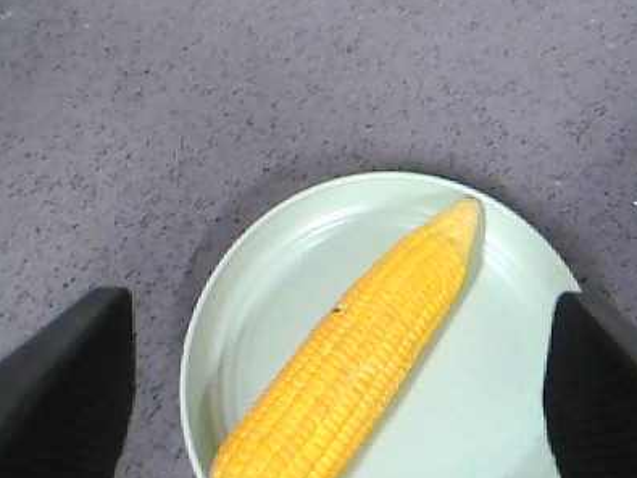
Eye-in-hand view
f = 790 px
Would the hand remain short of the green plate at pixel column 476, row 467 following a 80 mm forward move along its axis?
yep

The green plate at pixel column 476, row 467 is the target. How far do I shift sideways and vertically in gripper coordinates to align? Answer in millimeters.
right: 58 mm, down: 188 mm

